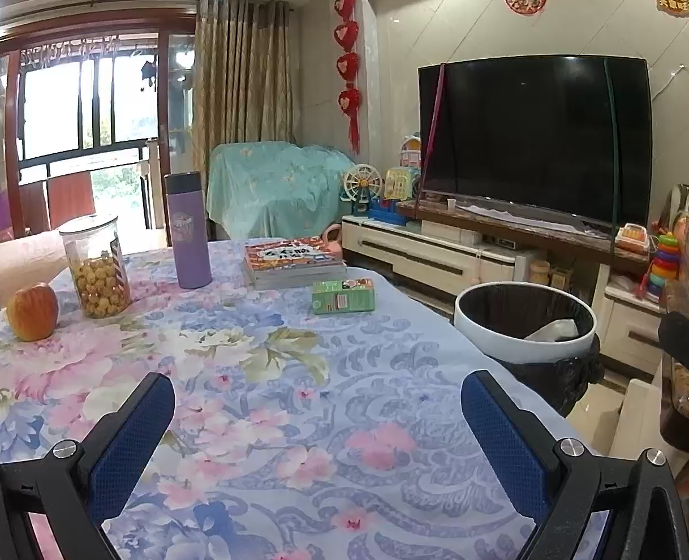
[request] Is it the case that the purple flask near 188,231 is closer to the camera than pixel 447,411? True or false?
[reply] false
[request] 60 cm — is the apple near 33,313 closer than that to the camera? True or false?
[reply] true
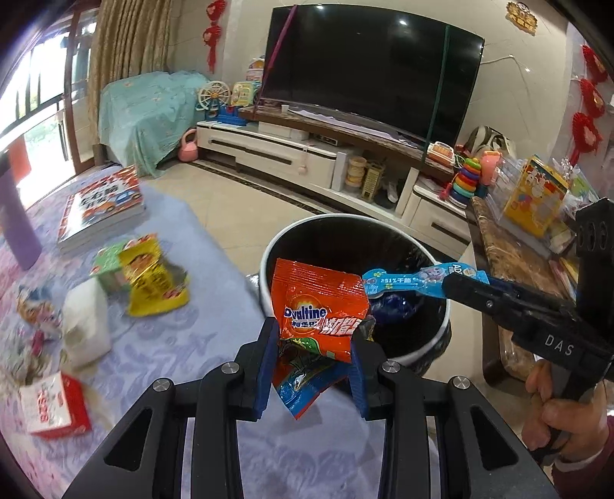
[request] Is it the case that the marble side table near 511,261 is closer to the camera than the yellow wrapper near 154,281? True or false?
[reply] false
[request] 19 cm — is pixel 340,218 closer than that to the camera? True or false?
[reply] false
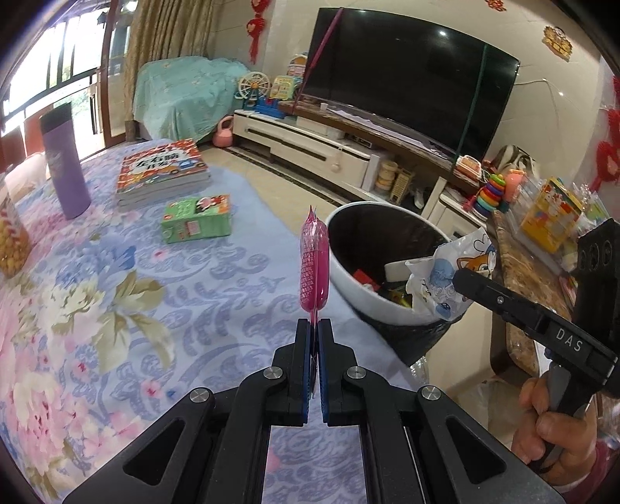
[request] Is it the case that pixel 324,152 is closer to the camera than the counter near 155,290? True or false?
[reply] false
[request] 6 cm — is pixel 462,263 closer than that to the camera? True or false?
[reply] false
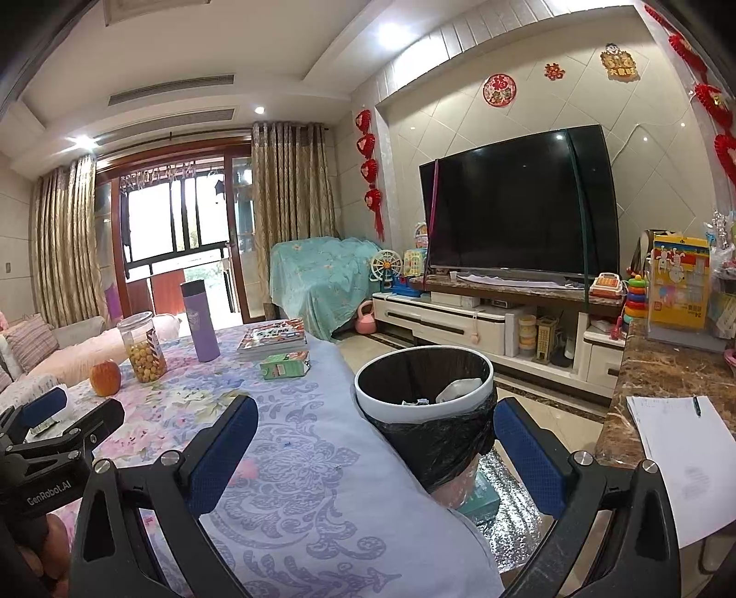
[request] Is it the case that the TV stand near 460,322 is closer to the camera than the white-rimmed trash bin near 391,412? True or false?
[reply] false
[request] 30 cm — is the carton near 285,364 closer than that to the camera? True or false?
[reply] false
